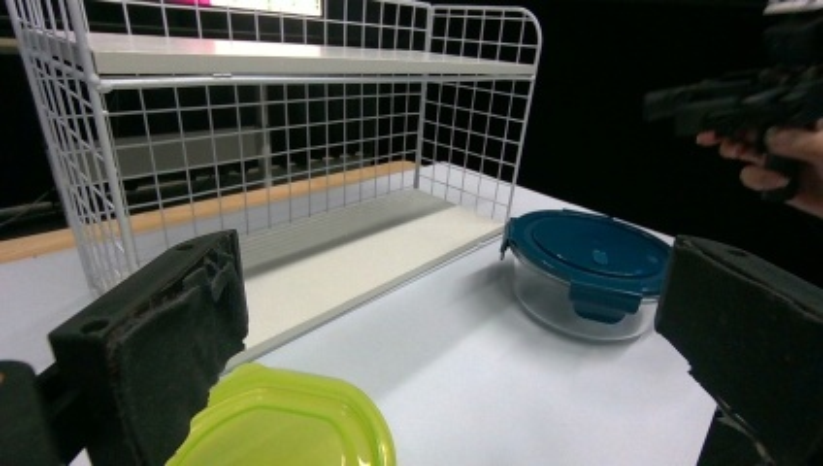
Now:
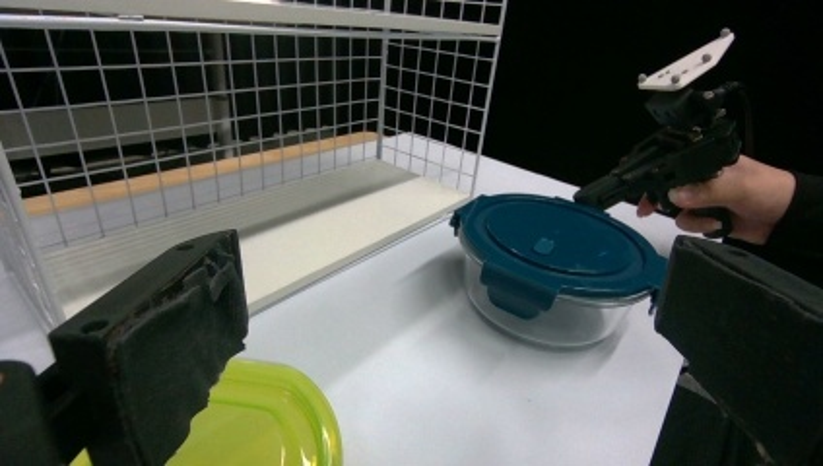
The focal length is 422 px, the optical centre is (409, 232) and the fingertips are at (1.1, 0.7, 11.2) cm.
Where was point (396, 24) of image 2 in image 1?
[436, 69]
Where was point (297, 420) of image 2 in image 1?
[354, 429]
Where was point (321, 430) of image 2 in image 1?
[376, 439]
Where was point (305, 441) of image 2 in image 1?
[362, 449]
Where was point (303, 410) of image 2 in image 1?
[359, 421]
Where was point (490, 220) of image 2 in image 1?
[538, 235]
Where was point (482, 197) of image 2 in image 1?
[524, 214]
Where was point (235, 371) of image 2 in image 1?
[292, 383]
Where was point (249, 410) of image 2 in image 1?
[309, 419]
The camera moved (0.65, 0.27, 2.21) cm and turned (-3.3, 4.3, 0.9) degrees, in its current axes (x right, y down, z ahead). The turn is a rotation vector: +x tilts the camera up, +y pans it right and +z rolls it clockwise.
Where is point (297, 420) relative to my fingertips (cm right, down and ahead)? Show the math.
Match in image 1: (354, 429)
Lens distortion: small
With the camera's turn undone = (354, 429) rotated by (3.3, -4.3, -0.9) degrees = (326, 403)
Parallax in x = 326 - 297 = 29 px
Pixels from centre = 326 - 409 = -83 px
Depth = (focal length * move right - pixels from centre * move ahead) / parallax = (422 * 0.65 - (-83) * 2.21) / 29 = (274.3 - (-183.43)) / 29 = 457.73 / 29 = 15.8 cm
Right of the camera = (x - centre x) * depth / focal length = (297 - 409) * 15.8 / 422 = -4.2 cm
Down from the camera = (y - centre y) * depth / focal length = (420 - 232) * 15.8 / 422 = 7.0 cm
Offset = (right, down, depth) - fingertips = (-4.2, 7.0, 15.8) - (1.1, 0.7, 11.2) = (-5.3, 6.3, 4.6) cm
Between the fingers? no
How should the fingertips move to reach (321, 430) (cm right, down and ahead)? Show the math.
Match in image 1: (376, 439)
Lens distortion: small
With the camera's turn undone = (376, 439) rotated by (3.3, -4.3, -0.9) degrees = (348, 412)
Parallax in x = 348 - 321 = 27 px
Pixels from centre = 348 - 409 = -61 px
Depth = (focal length * move right - pixels from centre * move ahead) / parallax = (422 * 0.65 - (-61) * 2.21) / 27 = (274.3 - (-134.81)) / 27 = 409.11 / 27 = 15.2 cm
Right of the camera = (x - centre x) * depth / focal length = (321 - 409) * 15.2 / 422 = -3.2 cm
Down from the camera = (y - centre y) * depth / focal length = (430 - 232) * 15.2 / 422 = 7.1 cm
Offset = (right, down, depth) - fingertips = (-3.2, 7.1, 15.2) - (1.1, 0.7, 11.2) = (-4.3, 6.4, 4.0) cm
Between the fingers? no
